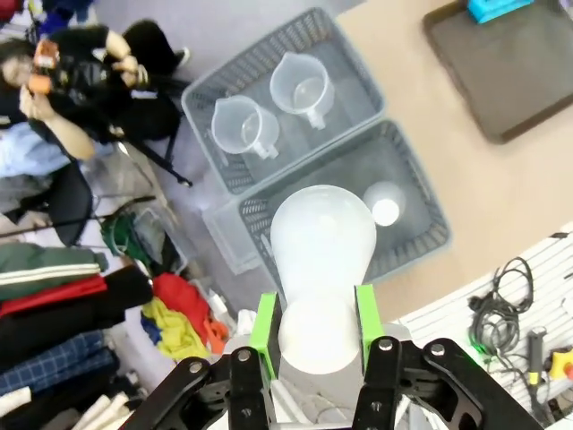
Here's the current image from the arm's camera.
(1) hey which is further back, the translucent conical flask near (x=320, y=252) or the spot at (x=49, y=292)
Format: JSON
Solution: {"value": "spot at (x=49, y=292)"}
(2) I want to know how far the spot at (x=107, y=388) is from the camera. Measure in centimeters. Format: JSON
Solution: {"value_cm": 106.6}
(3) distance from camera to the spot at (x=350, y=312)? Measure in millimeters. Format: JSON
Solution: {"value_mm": 135}
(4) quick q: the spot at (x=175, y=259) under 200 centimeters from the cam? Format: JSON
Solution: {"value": true}
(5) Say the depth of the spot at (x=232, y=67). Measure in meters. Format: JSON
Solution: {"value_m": 0.535}
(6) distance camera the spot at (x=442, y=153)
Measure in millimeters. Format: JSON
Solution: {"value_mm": 558}
